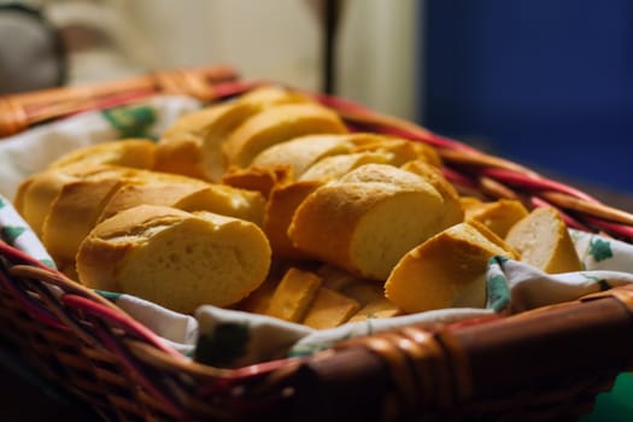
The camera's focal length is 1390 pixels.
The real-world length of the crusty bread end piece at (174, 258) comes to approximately 7.0 centimetres.
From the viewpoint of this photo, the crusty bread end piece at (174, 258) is 51.1 centimetres away.
